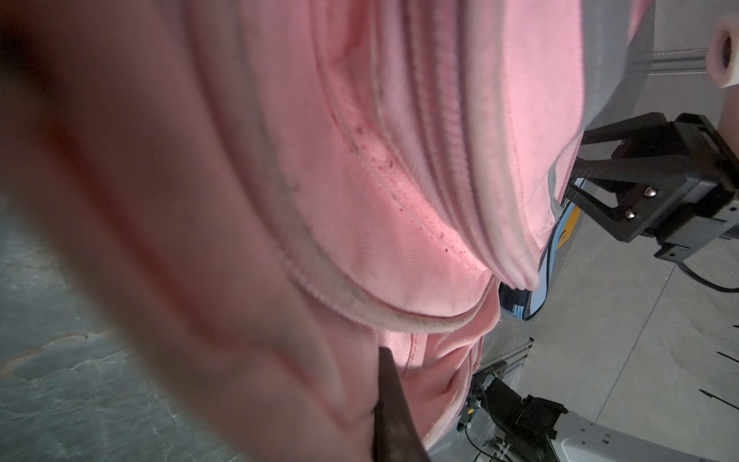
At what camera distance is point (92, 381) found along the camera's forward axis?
0.396 ft

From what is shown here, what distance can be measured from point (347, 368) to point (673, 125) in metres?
0.270

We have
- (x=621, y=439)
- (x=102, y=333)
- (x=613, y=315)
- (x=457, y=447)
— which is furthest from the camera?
(x=613, y=315)

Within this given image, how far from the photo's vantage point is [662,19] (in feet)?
1.783

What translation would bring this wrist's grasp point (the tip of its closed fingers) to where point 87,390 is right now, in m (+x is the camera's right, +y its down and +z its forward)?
(-0.131, 0.024, 0.027)

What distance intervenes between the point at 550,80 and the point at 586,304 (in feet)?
2.754

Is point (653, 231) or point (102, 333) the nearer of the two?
point (102, 333)

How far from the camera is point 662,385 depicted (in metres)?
0.568

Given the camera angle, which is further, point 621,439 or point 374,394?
point 621,439

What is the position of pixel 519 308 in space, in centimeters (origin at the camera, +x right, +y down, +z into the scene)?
(22.9, 12.5, 39.2)

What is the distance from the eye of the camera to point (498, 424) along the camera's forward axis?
47.3 cm

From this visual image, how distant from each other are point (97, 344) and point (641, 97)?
1.038m

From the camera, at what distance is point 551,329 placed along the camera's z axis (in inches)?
28.35

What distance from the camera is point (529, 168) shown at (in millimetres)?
82

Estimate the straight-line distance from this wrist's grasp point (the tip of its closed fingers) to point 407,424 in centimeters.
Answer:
3.2

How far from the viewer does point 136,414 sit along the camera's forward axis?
137 mm

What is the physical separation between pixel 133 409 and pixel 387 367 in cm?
14.9

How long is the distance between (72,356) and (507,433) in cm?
59.3

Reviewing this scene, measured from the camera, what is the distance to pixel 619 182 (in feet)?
0.683

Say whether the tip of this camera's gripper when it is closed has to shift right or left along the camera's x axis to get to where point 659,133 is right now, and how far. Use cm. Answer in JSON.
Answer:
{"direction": "right", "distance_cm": 21.4}

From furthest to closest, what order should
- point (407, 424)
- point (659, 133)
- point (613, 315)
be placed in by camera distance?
point (613, 315)
point (659, 133)
point (407, 424)

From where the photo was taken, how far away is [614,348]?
0.628 metres

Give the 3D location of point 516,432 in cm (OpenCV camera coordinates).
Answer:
(25.5, 34.3, 44.5)

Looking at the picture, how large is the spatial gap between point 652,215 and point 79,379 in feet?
1.186

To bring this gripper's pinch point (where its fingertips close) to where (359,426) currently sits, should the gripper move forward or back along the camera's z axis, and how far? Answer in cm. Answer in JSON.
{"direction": "back", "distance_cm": 3.0}

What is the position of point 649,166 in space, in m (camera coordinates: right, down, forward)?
(0.201, -0.036, 0.184)

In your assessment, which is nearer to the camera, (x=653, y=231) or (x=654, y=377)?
(x=653, y=231)
